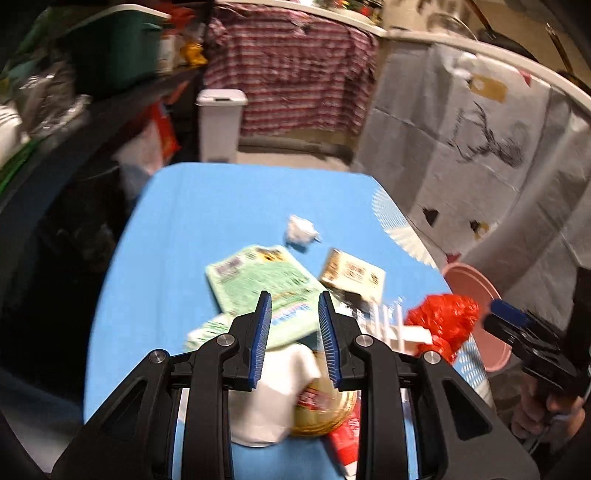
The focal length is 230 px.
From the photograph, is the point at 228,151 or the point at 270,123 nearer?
the point at 228,151

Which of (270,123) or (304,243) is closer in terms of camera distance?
(304,243)

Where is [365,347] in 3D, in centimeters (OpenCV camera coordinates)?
(2.5, 3.8, 7.1)

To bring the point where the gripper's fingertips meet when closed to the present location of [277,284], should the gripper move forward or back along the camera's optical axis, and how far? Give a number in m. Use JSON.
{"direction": "forward", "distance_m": 0.078}

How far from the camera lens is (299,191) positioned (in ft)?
1.25

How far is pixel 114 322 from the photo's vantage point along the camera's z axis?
161 millimetres

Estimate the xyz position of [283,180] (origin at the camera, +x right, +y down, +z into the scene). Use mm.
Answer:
(-22, -107, 395)

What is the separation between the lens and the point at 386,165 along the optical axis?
0.86m

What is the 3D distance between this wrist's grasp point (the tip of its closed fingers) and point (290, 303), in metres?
0.06

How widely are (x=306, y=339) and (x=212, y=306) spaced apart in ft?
0.32

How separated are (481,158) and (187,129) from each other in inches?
45.81

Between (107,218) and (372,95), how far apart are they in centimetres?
115.3

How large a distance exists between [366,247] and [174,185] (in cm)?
31.6

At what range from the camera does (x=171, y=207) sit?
28.8 cm

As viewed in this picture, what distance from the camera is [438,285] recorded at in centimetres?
29.1

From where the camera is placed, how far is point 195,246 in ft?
0.83

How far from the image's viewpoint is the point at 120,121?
0.697 feet

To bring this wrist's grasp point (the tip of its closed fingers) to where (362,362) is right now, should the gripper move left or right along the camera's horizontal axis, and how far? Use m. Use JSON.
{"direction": "right", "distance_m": 0.023}

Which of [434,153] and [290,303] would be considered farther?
[434,153]

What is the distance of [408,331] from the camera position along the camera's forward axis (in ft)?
0.60

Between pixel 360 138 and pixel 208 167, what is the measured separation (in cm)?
89.3

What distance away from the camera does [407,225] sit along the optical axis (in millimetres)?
382

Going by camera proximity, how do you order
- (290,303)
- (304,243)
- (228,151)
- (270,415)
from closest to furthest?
(270,415)
(290,303)
(304,243)
(228,151)

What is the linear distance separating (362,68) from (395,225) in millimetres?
912

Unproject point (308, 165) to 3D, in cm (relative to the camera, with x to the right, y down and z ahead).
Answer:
(6.4, -38.6, 113.8)

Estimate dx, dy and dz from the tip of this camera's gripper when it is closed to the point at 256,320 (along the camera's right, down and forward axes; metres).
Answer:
(-0.016, -0.001, -0.040)

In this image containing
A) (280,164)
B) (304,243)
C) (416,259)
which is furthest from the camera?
(280,164)
